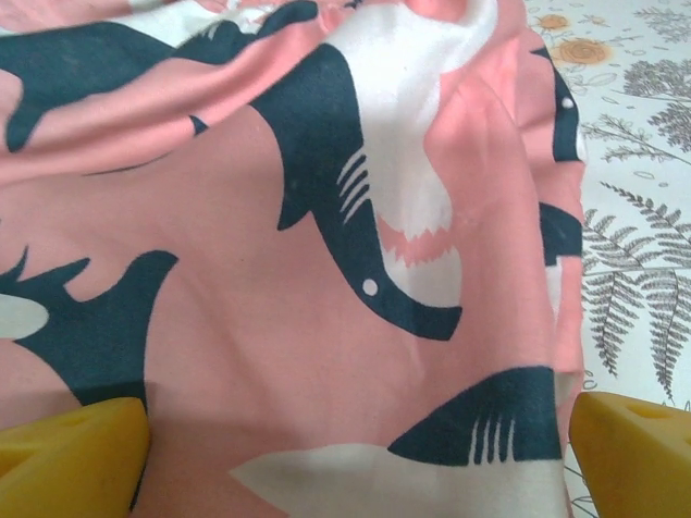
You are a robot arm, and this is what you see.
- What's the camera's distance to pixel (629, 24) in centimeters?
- 28.1 cm
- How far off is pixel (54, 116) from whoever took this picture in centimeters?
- 13.4 cm
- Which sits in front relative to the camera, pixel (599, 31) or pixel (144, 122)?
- pixel (144, 122)
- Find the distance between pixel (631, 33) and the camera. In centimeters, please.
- 27.4 cm
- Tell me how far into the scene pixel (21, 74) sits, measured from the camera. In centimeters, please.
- 13.7 cm
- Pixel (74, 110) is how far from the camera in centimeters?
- 13.5 cm
